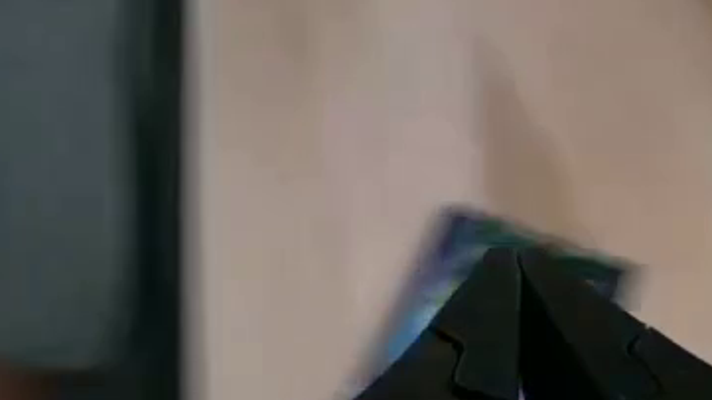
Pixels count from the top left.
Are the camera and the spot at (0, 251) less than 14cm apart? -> no
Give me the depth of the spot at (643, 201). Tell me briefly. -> 20.3cm or so.
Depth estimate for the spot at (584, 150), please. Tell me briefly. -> Roughly 21.7cm from the viewpoint.
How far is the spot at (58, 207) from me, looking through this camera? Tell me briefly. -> 25.2cm, roughly.
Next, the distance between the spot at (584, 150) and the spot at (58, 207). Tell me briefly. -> Looks like 19.0cm.
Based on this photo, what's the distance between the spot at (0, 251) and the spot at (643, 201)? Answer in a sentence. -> The distance is about 22.2cm.
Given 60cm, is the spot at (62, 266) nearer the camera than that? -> yes
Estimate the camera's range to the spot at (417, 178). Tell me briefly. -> About 22.7cm from the camera.
